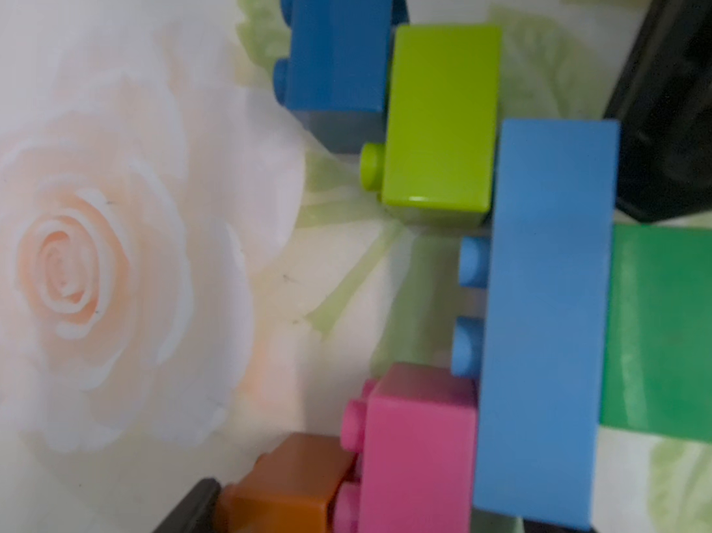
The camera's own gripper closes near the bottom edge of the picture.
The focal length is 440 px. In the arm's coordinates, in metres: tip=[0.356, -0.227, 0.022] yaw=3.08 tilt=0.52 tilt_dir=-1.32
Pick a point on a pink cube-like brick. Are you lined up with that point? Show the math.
Pink cube-like brick: at (410, 428)
Going straight down, the gripper lands at: (377, 504)
Gap right in the image ≈ 0.009 m
Gap up in the image ≈ 0.021 m
Image right, in the arm's axes = (cos(yaw), sin(yaw)) = (cos(3.08), sin(3.08)) = (-0.998, 0.062)
Image up, in the arm's axes = (-sin(yaw), cos(yaw)) = (-0.062, -0.998)
Move = gap right × image right + gap up × image up = 0.009 × (-0.998, 0.062) + 0.021 × (-0.062, -0.998) = (-0.010, -0.020) m
New position = tip + move = (0.356, -0.227) + (-0.010, -0.020) = (0.346, -0.247) m
Distance to move = √((-0.010)² + (-0.020)²) = 0.022 m
Lined up (within 0.02 m)? 0.022 ≥ 0.02, so no
